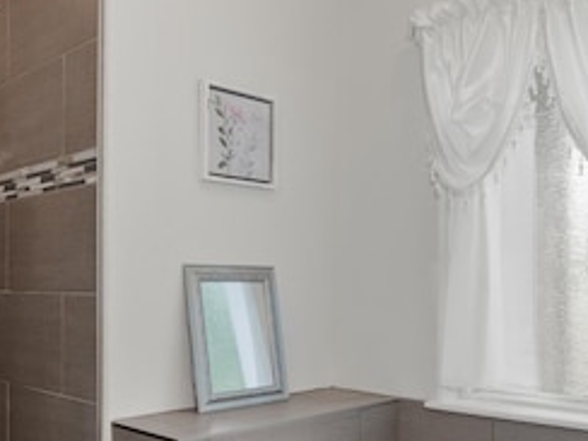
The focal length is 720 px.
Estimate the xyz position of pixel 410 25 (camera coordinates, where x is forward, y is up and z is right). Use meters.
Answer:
(2.56, 0.65, 0.40)

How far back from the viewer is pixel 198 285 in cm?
227

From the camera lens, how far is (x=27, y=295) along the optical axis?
240 centimetres

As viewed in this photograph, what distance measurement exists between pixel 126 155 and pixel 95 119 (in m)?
0.14

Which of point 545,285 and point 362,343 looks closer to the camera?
point 545,285

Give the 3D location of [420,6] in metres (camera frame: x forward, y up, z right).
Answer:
(2.55, 0.72, 0.43)

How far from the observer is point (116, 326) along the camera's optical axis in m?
2.08

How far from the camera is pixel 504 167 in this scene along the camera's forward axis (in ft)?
7.44

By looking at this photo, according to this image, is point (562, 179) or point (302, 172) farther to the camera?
point (302, 172)

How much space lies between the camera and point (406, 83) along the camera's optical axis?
8.46 feet

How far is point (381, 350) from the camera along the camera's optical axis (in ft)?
8.45

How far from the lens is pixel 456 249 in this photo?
232 centimetres

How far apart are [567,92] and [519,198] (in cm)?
35

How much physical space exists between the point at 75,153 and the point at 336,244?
102cm

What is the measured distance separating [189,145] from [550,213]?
3.72 ft

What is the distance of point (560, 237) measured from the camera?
7.20 feet

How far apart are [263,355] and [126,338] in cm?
53

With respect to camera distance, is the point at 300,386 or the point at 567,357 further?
the point at 300,386

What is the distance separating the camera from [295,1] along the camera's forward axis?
2717mm

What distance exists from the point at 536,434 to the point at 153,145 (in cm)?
144

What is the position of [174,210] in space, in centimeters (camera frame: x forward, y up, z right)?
(226, 2, -37)
